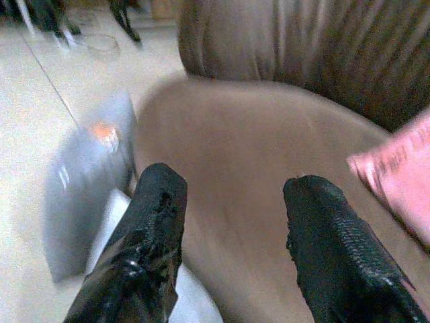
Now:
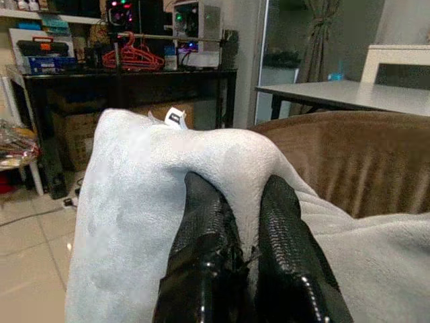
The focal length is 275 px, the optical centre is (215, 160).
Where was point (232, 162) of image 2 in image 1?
moved
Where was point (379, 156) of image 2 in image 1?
out of view
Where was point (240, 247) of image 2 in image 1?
on the gripper
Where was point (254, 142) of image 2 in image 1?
moved
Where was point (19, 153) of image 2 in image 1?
out of view
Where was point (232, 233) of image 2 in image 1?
on the gripper
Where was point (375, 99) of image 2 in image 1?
out of view
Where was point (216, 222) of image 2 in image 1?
on the gripper
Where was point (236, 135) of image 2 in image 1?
moved
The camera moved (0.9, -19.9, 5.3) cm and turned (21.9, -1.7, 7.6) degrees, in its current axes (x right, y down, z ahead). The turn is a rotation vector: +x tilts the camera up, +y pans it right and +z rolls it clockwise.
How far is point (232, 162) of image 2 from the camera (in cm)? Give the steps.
In image 1: it moved, so can't triangulate
Depth by eye ~ 7.5 cm
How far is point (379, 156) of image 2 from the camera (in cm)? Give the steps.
In image 1: out of view, so can't triangulate
Depth by eye ~ 59.9 cm
